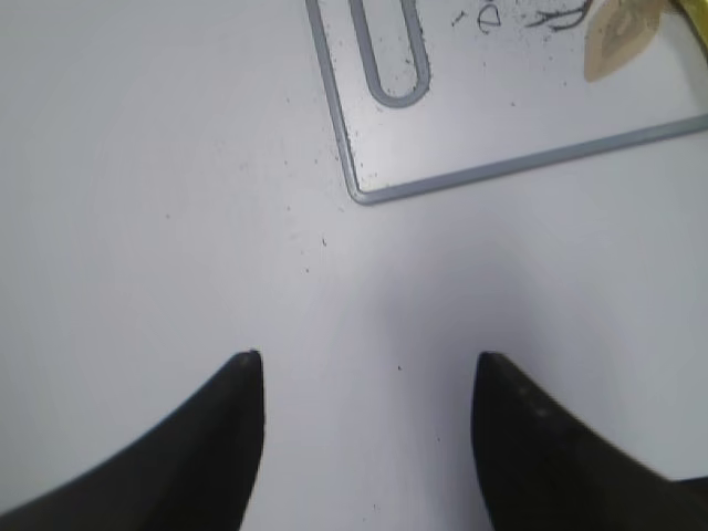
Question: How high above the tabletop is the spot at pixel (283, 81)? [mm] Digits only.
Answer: 0

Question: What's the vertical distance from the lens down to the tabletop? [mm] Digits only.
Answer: 356

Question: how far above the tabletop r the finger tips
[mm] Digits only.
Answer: 237

